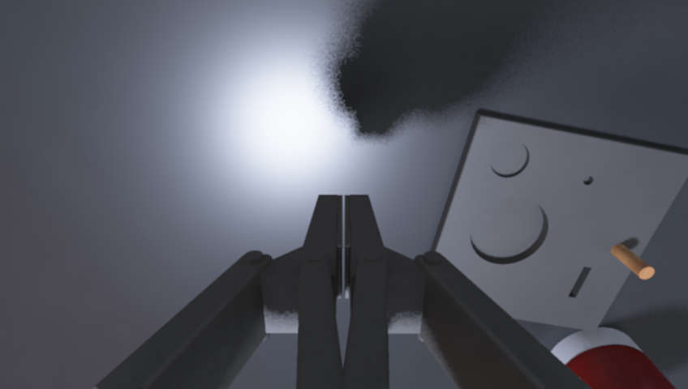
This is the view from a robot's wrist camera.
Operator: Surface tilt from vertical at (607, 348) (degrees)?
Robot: 1°
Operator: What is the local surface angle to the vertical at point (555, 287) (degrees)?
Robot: 90°
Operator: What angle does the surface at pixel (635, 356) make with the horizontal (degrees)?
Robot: 90°
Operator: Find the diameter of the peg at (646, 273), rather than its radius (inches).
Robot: 0.3 inches
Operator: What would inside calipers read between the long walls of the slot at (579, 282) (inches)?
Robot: 0.2 inches
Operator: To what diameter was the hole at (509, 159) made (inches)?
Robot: 0.8 inches
